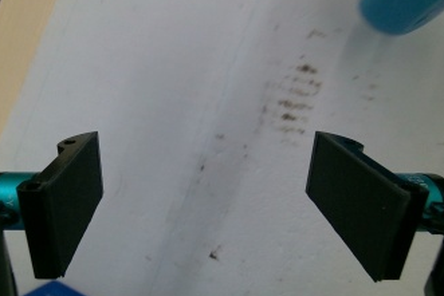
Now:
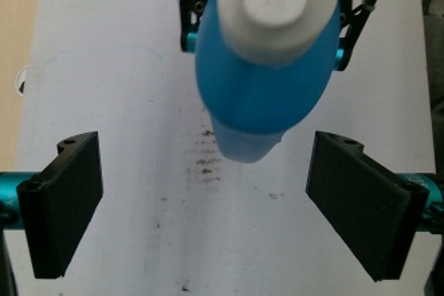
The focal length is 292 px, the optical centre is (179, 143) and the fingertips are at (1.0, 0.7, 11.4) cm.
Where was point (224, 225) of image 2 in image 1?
[291, 194]
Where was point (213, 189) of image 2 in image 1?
[290, 143]
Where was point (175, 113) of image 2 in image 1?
[268, 29]
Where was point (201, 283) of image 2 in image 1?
[237, 255]
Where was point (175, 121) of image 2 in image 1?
[265, 40]
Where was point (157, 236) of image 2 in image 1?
[197, 180]
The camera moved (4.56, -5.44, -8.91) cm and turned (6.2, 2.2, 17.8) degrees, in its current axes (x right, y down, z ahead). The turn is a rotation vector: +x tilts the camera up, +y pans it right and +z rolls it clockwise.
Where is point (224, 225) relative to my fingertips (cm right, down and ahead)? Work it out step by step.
Same point in image 1: (291, 194)
Lens distortion: small
Without the rotation = (291, 194) rotated by (-6.2, -2.2, -17.8) degrees = (295, 190)
Disparity in x = 295 − 224 = 71 px
Pixels from centre = 295 − 179 = 116 px
Depth = (focal length × move right − pixels from centre × move ahead) / disparity = (292 × 4.56 − 116 × (-8.91)) / 71 = (1331.52 − (-1033.56)) / 71 = 2365.08 / 71 = 33.3 cm
Right of the camera = (x − centre x) × depth / focal length = (224 − 179) × 33.3 / 292 = 5.1 cm
Down from the camera = (y − centre y) × depth / focal length = (225 − 143) × 33.3 / 292 = 9.4 cm
From the fingertips = (right, down, depth) − fingertips = (5.1, 9.4, 33.3) − (1.0, 0.7, 11.4) = (4.1, 8.7, 21.9) cm
Between the fingers? no
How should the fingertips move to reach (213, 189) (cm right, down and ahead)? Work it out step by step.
Same point in image 1: (290, 143)
Lens distortion: small
Without the rotation = (290, 143) rotated by (-6.2, -2.2, -17.8) degrees = (277, 142)
Disparity in x = 277 − 213 = 64 px
Pixels from centre = 277 − 179 = 98 px
Depth = (focal length × move right − pixels from centre × move ahead) / disparity = (292 × 4.56 − 98 × (-8.91)) / 64 = (1331.52 − (-873.18)) / 64 = 2204.7 / 64 = 34.4 cm
Right of the camera = (x − centre x) × depth / focal length = (213 − 179) × 34.4 / 292 = 4.0 cm
Down from the camera = (y − centre y) × depth / focal length = (189 − 143) × 34.4 / 292 = 5.4 cm
From the fingertips = (right, down, depth) − fingertips = (4.0, 5.4, 34.4) − (1.0, 0.7, 11.4) = (3.0, 4.7, 23.0) cm
Between the fingers? no
